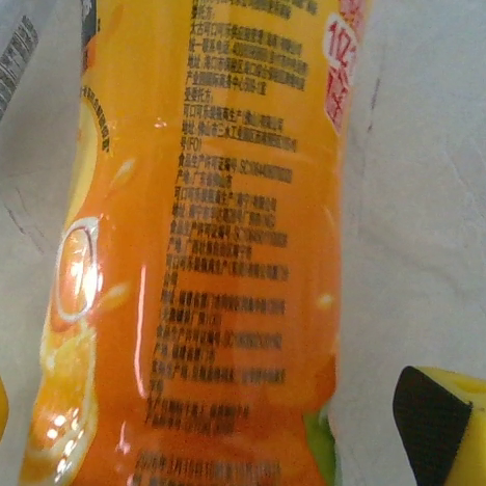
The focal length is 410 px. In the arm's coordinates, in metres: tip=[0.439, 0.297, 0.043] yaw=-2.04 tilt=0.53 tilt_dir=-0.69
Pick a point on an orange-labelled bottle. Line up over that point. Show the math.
Orange-labelled bottle: pixel (210, 237)
Spot straight below the gripper: (201, 391)
Offset right in the picture ≈ -0.003 m
Offset up in the picture ≈ 0.032 m
Picture right, in the arm's axes = (cos(yaw), sin(yaw)) = (cos(-2.04), sin(-2.04)) = (-0.452, -0.892)
Picture up, in the arm's axes = (-sin(yaw), cos(yaw)) = (0.892, -0.452)
Move = offset right · picture right + offset up · picture up = -0.003 · (-0.452, -0.892) + 0.032 · (0.892, -0.452) = (0.030, -0.012) m
New position = tip + move = (0.439, 0.297) + (0.030, -0.012) = (0.469, 0.285) m
Distance to move = √(0.030² + (-0.012)²) = 0.032 m
Lined up to begin with (within 0.02 m)? 0.032 ≥ 0.02, so no
